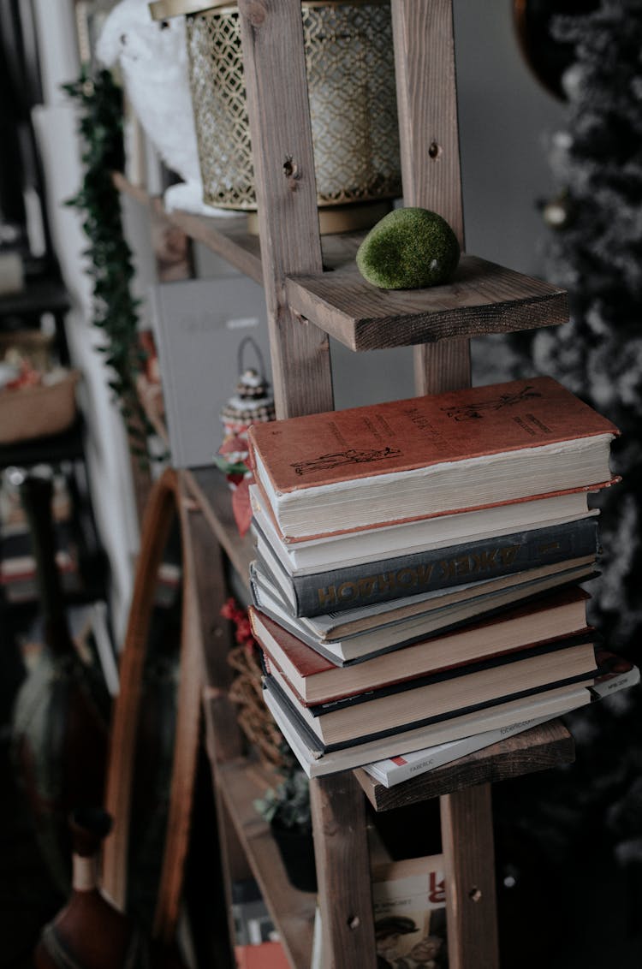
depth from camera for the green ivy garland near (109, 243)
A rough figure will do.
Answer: I'd say 201 centimeters.
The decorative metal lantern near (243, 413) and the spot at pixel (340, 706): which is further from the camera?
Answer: The decorative metal lantern near (243, 413), I'd say.
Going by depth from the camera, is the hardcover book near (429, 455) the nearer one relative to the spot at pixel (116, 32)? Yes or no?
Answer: Yes.
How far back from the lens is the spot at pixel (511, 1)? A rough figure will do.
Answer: The depth is 186 centimeters.
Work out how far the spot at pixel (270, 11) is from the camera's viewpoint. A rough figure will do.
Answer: The camera is 98 centimeters from the spot at pixel (270, 11).
